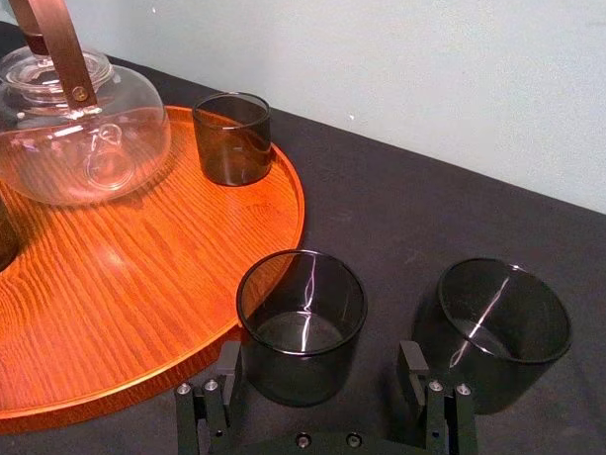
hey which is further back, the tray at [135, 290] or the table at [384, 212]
table

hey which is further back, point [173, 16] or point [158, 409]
point [173, 16]

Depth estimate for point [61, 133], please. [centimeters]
28.7

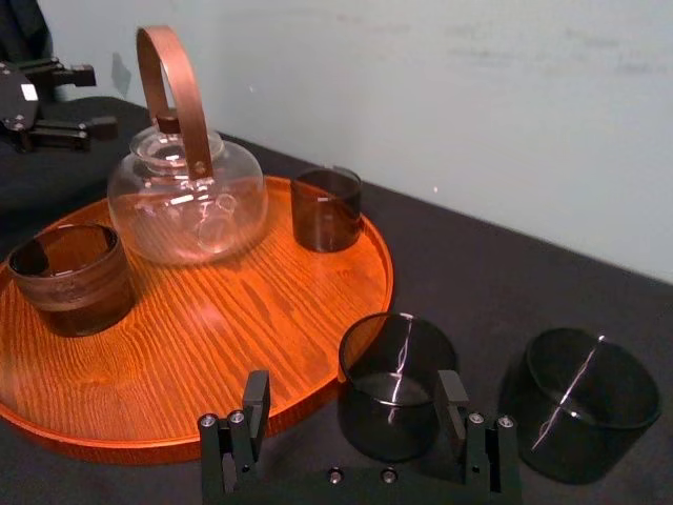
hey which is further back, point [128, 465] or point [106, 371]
point [106, 371]

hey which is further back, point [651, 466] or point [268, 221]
point [268, 221]

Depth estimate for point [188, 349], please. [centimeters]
29.9

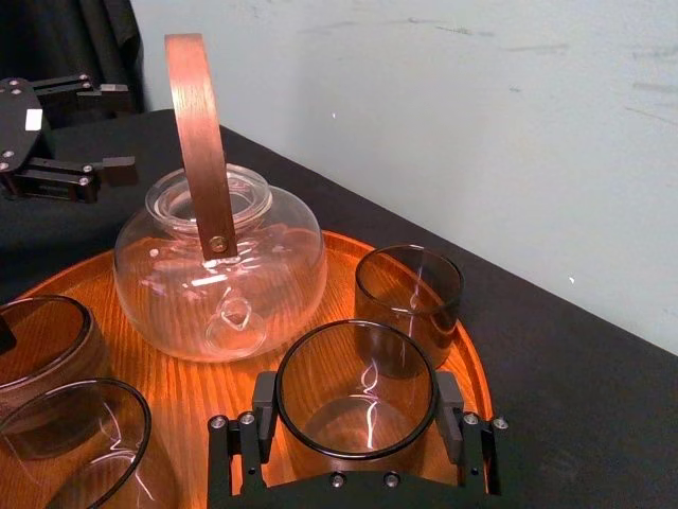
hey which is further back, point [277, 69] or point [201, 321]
point [277, 69]

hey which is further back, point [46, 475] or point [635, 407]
point [635, 407]

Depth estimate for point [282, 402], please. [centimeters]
16.7

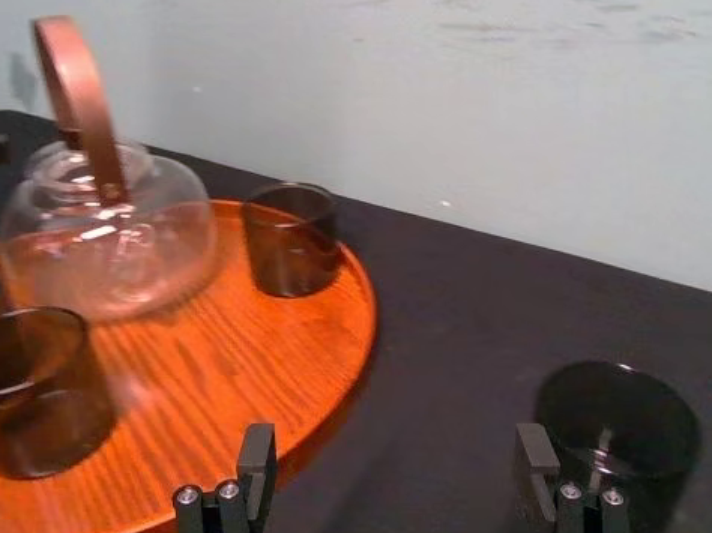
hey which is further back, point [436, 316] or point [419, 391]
point [436, 316]

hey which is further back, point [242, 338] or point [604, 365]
point [242, 338]

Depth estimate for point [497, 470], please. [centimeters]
28.7

